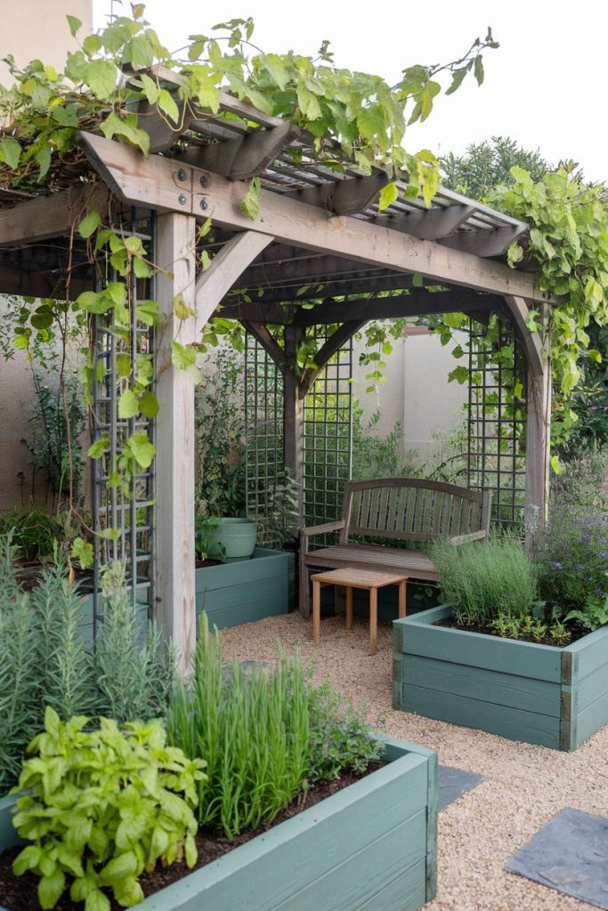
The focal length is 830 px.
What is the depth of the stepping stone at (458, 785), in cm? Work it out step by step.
Edge pixels: (441, 765), (441, 811)
Physical size ~ 18.6 cm
Size in the image = 811 - 765 = 46 px
Distance from the camera = focal length * physical size / size in the image = 830 * 18.6 / 46 = 335.6 cm
